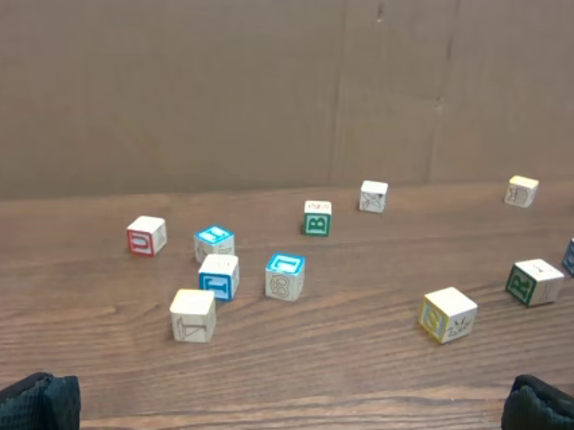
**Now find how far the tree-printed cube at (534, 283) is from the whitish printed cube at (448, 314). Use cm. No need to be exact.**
About 11 cm

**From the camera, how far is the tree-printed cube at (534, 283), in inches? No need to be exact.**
About 15 in

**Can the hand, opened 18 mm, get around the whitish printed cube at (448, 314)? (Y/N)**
N

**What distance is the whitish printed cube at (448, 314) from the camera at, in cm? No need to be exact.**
About 34 cm

